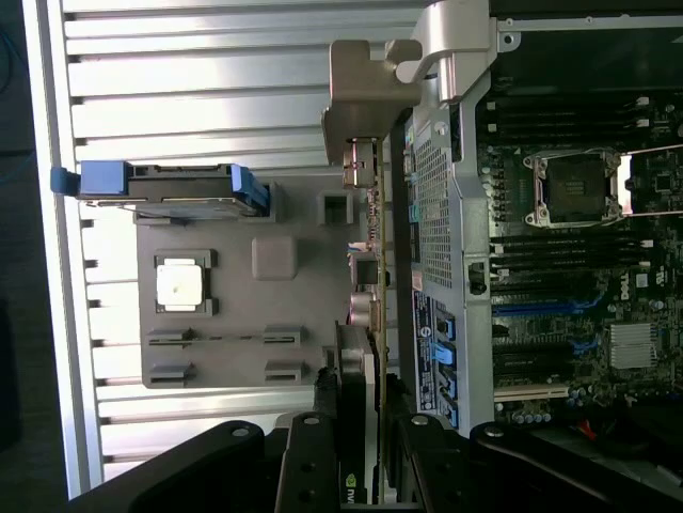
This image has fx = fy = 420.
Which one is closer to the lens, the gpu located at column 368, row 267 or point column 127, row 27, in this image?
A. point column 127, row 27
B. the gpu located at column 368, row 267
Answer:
B
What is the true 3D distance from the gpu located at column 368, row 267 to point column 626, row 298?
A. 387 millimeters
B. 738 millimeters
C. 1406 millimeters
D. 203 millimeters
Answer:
A
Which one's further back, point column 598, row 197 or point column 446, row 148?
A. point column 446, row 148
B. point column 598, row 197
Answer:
B
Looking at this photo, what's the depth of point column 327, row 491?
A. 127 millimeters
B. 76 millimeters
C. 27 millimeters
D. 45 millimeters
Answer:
B
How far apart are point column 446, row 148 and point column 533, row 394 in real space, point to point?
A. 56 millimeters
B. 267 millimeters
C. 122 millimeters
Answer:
B
